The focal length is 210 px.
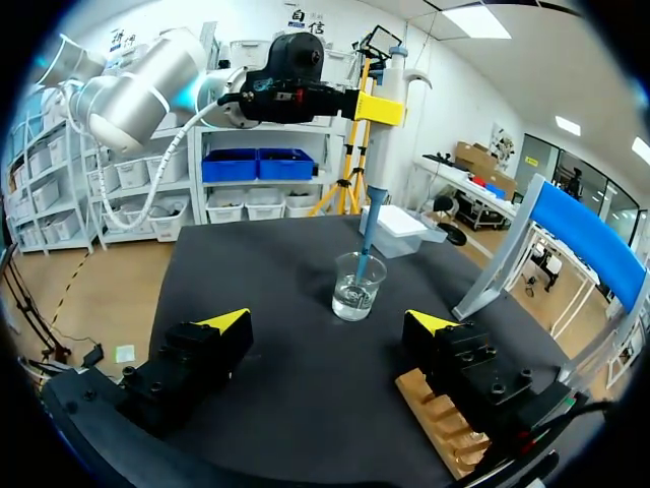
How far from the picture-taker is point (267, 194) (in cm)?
191.5

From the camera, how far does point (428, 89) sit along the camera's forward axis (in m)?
2.077

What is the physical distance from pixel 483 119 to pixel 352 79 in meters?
2.968

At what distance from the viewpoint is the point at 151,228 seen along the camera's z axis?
1.333 meters

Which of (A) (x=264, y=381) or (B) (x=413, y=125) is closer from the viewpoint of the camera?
(A) (x=264, y=381)

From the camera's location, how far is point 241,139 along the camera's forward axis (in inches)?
69.78

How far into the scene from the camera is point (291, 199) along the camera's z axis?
1935mm

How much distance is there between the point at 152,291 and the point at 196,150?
1.033 metres

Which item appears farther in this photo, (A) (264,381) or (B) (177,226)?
(B) (177,226)

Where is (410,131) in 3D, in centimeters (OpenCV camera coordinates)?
(102.4, -133.6, 233.1)

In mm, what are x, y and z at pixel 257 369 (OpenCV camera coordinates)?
(-84, 154, 206)

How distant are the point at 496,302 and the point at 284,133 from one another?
6.829ft

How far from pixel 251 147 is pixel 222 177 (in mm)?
643

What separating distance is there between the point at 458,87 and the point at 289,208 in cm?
302.9

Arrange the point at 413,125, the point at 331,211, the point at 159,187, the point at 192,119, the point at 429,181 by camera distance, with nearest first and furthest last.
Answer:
the point at 192,119 → the point at 159,187 → the point at 331,211 → the point at 413,125 → the point at 429,181

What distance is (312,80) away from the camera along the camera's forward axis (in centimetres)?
18.3

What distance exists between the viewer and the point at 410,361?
238mm

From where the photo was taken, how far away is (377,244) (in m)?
0.465

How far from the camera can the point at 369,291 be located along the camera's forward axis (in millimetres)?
261

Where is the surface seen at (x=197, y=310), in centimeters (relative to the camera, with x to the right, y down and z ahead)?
(-19.2, 10.6, 25.6)

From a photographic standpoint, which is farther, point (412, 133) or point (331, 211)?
point (412, 133)

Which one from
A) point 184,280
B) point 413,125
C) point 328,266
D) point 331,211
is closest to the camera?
point 184,280

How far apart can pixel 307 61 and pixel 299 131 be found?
196.9cm
